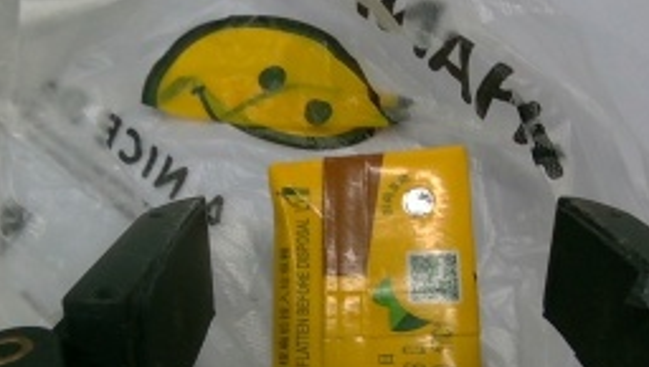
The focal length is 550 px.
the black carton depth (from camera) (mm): not in frame
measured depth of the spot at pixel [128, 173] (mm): 239
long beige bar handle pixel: can't see any long beige bar handle
